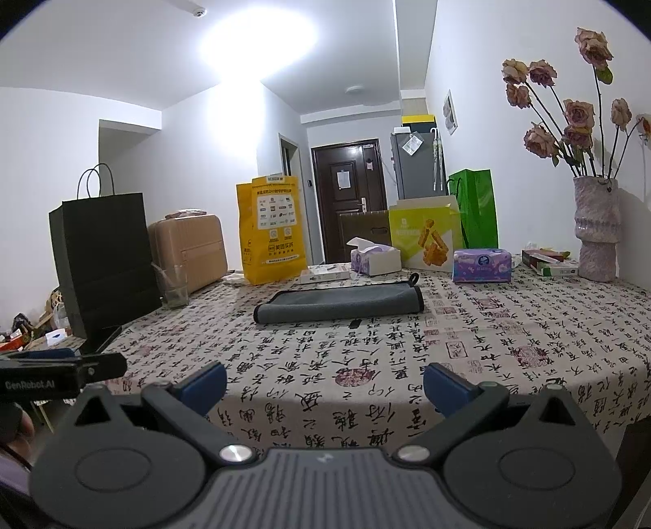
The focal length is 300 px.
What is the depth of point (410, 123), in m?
2.995
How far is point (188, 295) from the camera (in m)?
0.798
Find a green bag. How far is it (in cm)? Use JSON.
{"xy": [471, 188], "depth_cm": 69.6}
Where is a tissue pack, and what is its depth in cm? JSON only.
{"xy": [475, 265], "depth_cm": 58.4}
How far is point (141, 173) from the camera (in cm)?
320.7
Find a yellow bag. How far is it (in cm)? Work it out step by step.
Position in the image: (272, 247)
Edges: (239, 232), (301, 226)
Apparent size = √((301 − 239)² + (232 − 226)²) = 62 px
Physical size ≈ 18.6 cm
Depth = focal length × physical size / apparent size = 300 × 18.6 / 62 = 90.0 cm
